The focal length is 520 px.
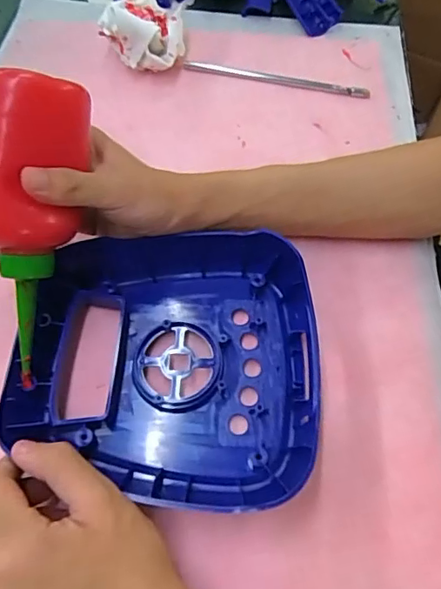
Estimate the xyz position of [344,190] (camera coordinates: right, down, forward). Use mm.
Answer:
(88, -74, 359)

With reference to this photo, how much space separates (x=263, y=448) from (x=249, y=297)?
99mm

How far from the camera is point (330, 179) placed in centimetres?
36.0

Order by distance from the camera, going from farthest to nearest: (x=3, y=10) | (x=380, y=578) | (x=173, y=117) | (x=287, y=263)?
(x=3, y=10) → (x=173, y=117) → (x=287, y=263) → (x=380, y=578)

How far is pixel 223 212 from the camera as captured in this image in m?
0.352

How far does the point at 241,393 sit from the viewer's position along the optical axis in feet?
1.104

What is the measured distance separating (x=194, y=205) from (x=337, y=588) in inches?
9.13

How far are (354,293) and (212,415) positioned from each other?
132 mm

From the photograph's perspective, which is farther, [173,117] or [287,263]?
[173,117]

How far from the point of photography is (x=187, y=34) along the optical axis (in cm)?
50.0

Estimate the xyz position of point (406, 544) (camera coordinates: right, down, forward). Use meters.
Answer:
(0.104, 0.137, 0.305)

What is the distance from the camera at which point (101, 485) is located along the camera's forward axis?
0.870 ft

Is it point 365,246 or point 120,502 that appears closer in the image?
point 120,502

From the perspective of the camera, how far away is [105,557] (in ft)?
0.816

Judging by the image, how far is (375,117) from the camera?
0.464 m

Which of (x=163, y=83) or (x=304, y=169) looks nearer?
(x=304, y=169)

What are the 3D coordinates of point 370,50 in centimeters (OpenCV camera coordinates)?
(15.6, -25.2, 50.5)

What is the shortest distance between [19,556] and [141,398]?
0.115 m

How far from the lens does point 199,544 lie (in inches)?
11.65

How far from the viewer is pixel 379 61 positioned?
0.496 metres

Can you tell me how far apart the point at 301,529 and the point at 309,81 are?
37.5 centimetres

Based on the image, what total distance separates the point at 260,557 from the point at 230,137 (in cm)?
31.5

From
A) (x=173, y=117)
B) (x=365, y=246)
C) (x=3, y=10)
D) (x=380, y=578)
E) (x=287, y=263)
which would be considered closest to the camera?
(x=380, y=578)
